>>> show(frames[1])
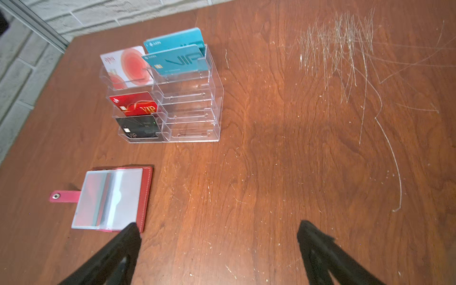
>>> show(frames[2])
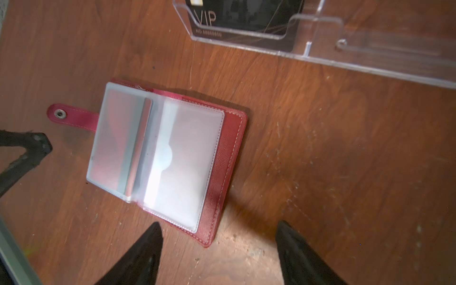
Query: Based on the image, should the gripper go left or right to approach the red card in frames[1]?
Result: Left
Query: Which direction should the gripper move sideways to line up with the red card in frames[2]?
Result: Left
